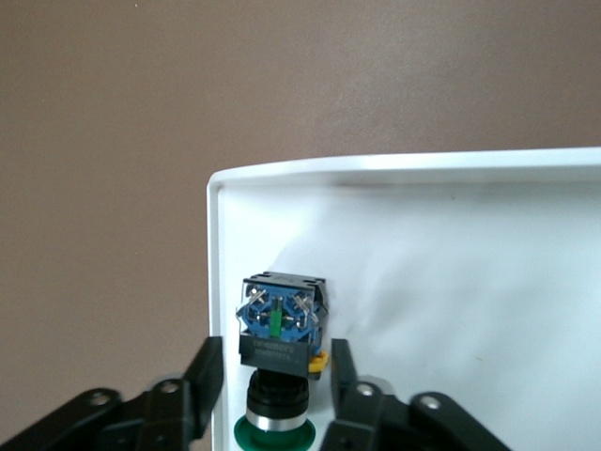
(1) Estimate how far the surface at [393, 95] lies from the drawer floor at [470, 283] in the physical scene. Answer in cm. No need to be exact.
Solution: Just about 13cm.
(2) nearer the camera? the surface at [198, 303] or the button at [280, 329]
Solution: the button at [280, 329]
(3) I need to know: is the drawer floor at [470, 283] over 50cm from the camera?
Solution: No
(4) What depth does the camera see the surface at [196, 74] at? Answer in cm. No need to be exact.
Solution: Roughly 27cm.
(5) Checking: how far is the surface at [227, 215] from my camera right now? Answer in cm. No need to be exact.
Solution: The depth is 23cm.
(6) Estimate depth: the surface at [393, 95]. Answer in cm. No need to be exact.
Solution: About 24cm from the camera.
